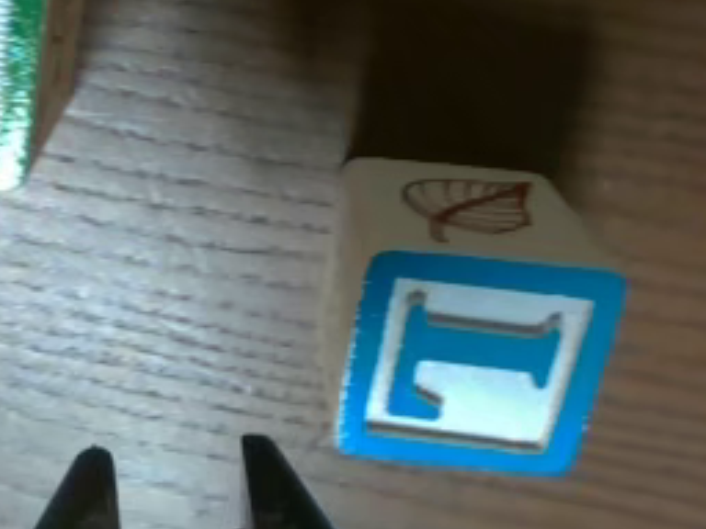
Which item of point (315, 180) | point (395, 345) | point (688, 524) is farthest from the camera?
point (688, 524)

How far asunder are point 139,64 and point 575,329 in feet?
0.217

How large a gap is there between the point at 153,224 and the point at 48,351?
0.030 meters

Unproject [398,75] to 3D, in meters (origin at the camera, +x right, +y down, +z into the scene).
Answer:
(0.006, -0.027, 0.128)

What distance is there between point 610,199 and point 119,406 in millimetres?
83

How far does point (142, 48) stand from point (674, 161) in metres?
0.077

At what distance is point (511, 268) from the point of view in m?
0.108

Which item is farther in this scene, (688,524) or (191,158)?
(688,524)

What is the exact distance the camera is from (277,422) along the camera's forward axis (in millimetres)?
153

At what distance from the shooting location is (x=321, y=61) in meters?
0.126

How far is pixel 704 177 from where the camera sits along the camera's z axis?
0.140m

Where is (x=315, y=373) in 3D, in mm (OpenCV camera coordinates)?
(-7, 18, 149)

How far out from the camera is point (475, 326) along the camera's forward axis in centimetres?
11.1

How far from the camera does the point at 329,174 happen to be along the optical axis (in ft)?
0.439

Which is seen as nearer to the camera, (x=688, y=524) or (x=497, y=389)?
(x=497, y=389)

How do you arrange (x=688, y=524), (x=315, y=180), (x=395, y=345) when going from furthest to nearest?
(x=688, y=524) > (x=315, y=180) > (x=395, y=345)

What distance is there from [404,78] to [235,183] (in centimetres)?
2.8

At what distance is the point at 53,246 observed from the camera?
13.4 centimetres

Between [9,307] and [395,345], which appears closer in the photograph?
[395,345]

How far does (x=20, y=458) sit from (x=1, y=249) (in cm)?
4.1

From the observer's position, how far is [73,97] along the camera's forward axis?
0.124 metres

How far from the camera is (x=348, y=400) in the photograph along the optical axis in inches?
4.47

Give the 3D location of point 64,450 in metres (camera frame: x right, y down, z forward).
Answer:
(-0.050, 0.033, 0.152)
